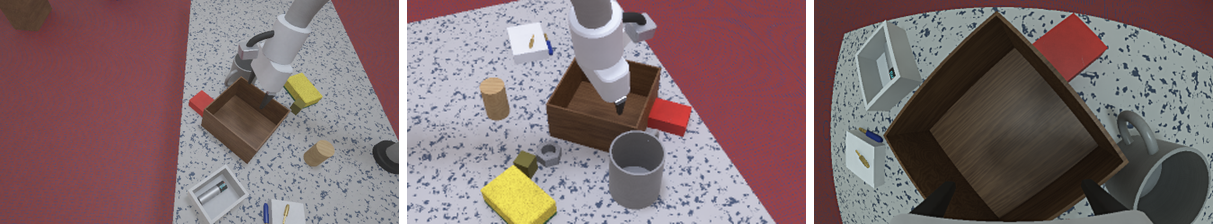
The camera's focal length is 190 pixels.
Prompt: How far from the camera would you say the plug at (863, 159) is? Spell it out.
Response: Twenty-three centimetres.

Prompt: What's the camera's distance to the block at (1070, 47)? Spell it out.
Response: Eighteen centimetres.

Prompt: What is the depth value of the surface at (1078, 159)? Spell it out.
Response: Twenty centimetres.

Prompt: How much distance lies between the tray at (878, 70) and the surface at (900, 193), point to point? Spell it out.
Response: Twenty-one centimetres.

